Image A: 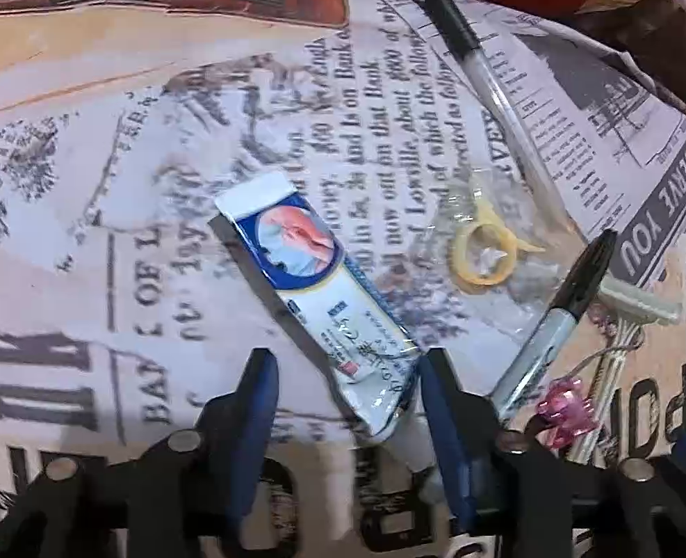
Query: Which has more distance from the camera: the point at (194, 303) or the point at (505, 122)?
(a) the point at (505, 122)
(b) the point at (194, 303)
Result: (a) the point at (505, 122)
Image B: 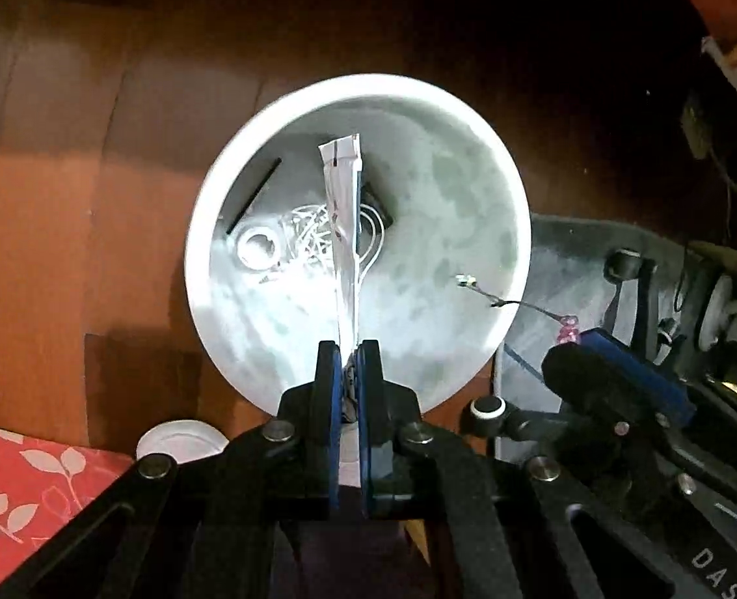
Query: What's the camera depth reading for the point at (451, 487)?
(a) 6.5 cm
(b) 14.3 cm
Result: (a) 6.5 cm
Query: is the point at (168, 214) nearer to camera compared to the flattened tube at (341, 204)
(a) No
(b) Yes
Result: (a) No
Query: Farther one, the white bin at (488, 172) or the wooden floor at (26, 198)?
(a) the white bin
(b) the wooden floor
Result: (b) the wooden floor
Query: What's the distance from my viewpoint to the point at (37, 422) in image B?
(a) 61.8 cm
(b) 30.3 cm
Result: (b) 30.3 cm
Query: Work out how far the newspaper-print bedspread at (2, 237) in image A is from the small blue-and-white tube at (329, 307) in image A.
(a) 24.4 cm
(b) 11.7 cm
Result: (b) 11.7 cm
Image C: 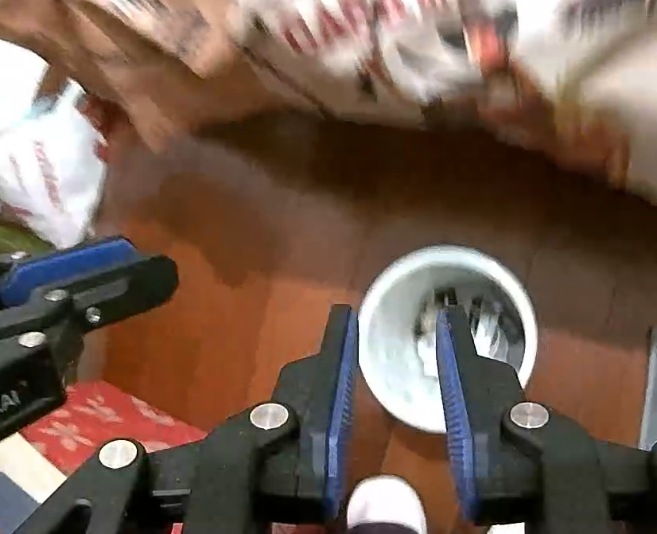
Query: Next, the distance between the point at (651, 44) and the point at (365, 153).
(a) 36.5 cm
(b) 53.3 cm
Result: (b) 53.3 cm
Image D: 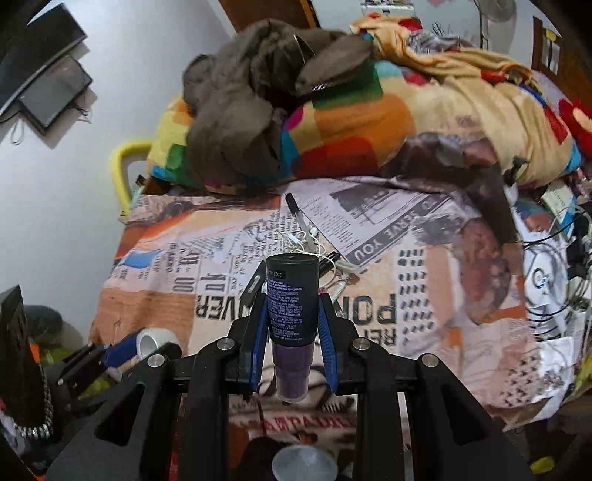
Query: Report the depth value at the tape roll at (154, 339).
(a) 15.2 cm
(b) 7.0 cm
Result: (a) 15.2 cm
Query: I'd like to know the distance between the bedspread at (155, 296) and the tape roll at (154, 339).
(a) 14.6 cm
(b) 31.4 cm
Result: (b) 31.4 cm
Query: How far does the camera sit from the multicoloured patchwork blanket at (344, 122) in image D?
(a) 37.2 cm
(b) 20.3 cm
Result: (a) 37.2 cm
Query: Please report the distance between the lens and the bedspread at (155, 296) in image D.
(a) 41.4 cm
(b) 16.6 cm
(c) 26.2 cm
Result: (a) 41.4 cm
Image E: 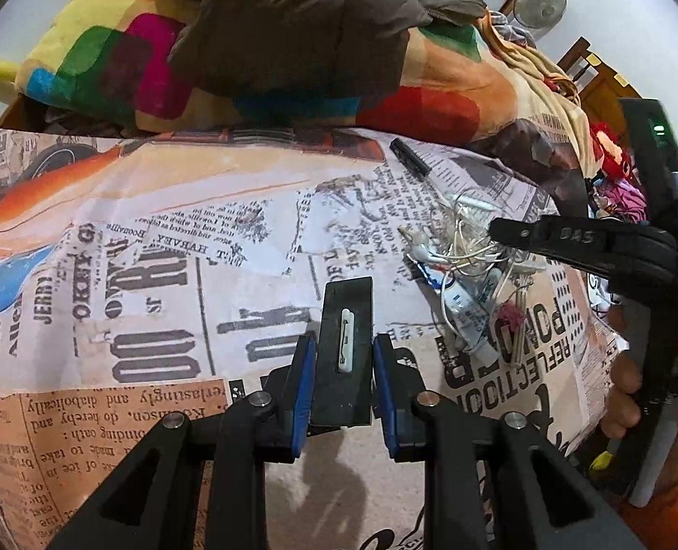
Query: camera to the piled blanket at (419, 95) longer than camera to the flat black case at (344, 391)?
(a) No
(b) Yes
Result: (b) Yes
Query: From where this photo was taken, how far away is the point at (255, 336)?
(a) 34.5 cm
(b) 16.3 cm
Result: (b) 16.3 cm
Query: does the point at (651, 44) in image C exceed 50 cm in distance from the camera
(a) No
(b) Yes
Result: (a) No
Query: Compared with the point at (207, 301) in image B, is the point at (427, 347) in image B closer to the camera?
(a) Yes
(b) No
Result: (b) No
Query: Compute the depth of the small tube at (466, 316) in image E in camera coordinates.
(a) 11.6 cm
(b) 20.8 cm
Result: (b) 20.8 cm
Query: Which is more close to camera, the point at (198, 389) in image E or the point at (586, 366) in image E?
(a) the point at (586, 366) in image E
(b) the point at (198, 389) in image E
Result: (b) the point at (198, 389) in image E
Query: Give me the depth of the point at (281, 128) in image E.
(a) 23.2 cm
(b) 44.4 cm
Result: (a) 23.2 cm
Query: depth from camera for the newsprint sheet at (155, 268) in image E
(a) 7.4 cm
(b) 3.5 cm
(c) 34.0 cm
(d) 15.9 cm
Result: (d) 15.9 cm
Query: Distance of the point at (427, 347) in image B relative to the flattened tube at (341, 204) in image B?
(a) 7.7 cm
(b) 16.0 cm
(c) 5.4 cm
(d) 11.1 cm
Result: (b) 16.0 cm
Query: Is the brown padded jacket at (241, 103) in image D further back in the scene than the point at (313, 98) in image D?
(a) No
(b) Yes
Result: (a) No
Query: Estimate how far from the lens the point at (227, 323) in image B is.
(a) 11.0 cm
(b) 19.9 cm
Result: (b) 19.9 cm
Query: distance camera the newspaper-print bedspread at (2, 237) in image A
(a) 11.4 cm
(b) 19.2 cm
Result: (a) 11.4 cm
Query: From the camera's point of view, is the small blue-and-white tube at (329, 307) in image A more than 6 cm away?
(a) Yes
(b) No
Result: (a) Yes
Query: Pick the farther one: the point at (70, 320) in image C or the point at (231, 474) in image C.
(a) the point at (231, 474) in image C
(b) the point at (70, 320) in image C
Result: (b) the point at (70, 320) in image C
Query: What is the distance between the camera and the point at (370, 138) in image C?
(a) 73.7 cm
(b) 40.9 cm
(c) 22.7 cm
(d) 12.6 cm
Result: (a) 73.7 cm
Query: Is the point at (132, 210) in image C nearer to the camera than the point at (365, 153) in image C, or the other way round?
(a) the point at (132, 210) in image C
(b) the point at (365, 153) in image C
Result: (b) the point at (365, 153) in image C
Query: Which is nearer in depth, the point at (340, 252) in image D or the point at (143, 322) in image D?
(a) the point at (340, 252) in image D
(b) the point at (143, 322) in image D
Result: (a) the point at (340, 252) in image D
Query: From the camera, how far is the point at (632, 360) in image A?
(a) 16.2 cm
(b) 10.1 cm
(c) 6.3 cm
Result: (a) 16.2 cm
